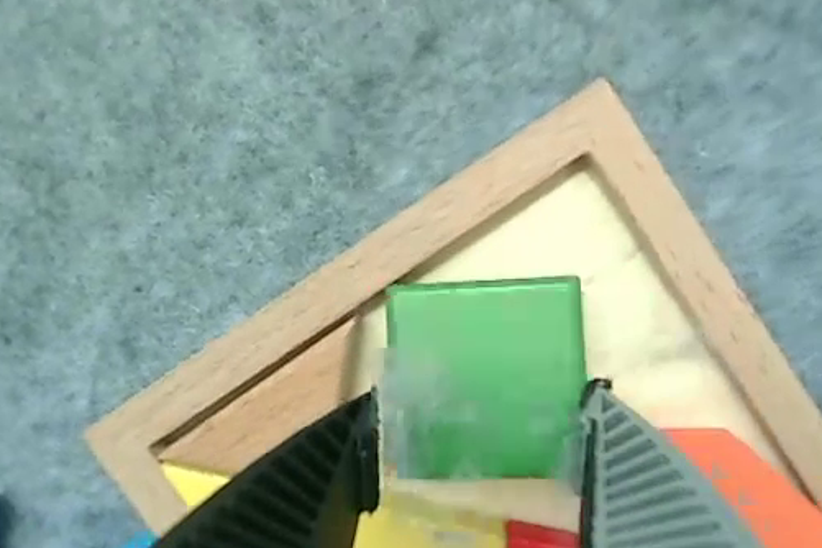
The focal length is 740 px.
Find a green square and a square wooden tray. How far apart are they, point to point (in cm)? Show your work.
Green square: at (486, 378), depth ≈ 12.3 cm
Square wooden tray: at (670, 212), depth ≈ 13.2 cm
Offset across the image ≈ 4.4 cm
Depth offset = 13.2 - 12.3 = 0.9 cm
Total distance = sqrt(offset across the image^2 + depth offset^2) = sqrt(4.4^2 + 0.9^2) = 4.5 cm
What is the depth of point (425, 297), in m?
0.128
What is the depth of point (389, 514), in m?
0.144
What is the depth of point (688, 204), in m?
0.140
